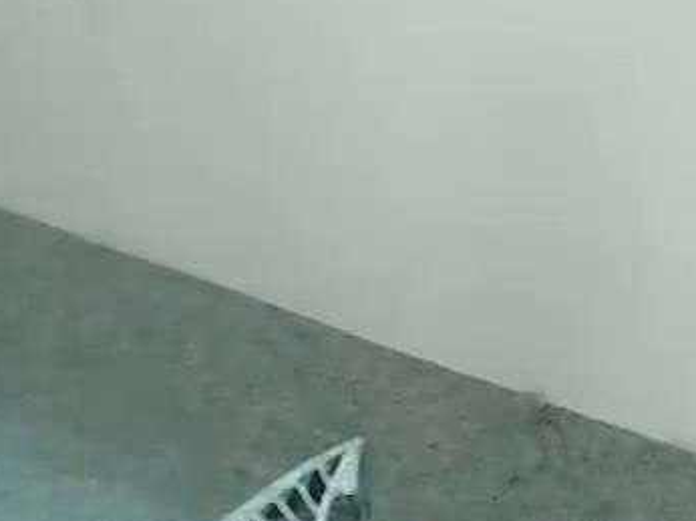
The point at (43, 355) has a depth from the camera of 44 centimeters.
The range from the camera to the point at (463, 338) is 39 centimeters.
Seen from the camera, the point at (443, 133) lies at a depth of 33 centimeters.
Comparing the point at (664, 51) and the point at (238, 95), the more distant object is the point at (238, 95).
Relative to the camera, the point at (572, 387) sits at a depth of 36 centimeters.
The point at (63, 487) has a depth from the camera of 38 centimeters.
